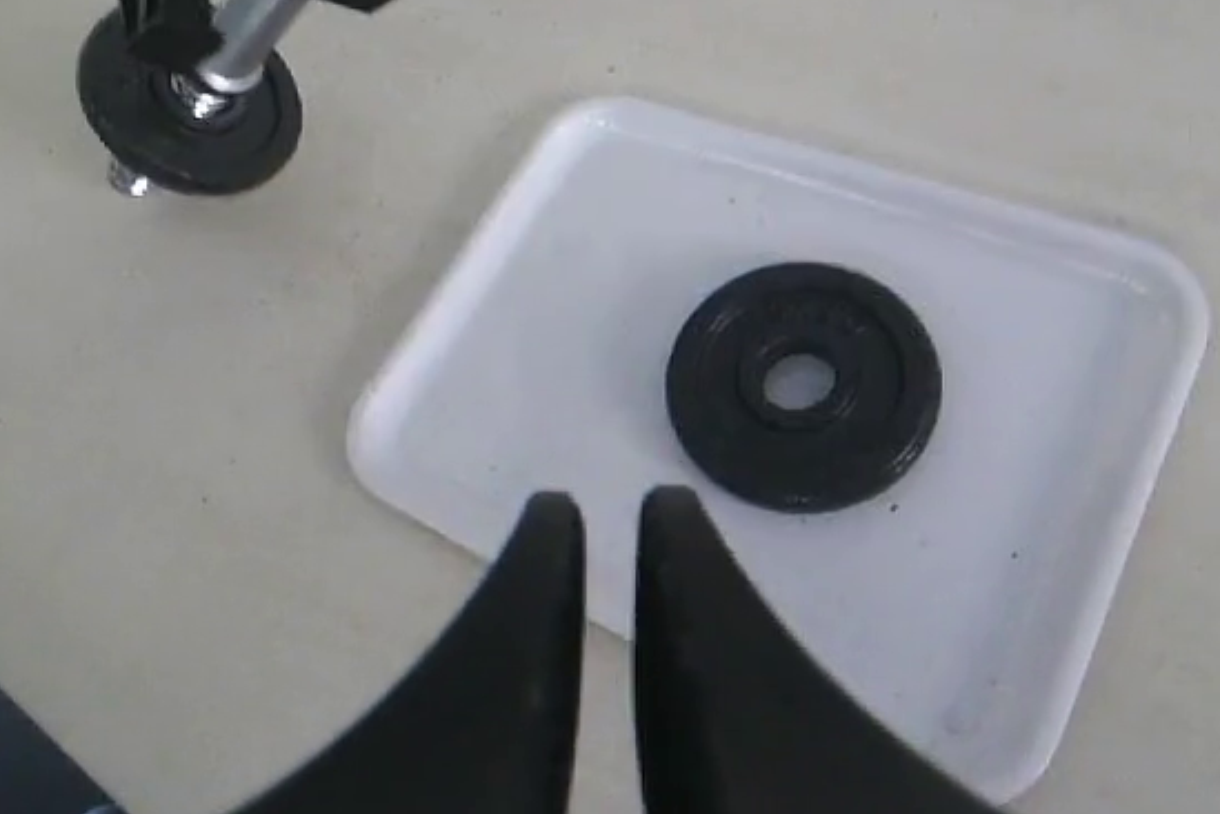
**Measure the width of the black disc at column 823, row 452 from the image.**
Something like 9.2 cm.

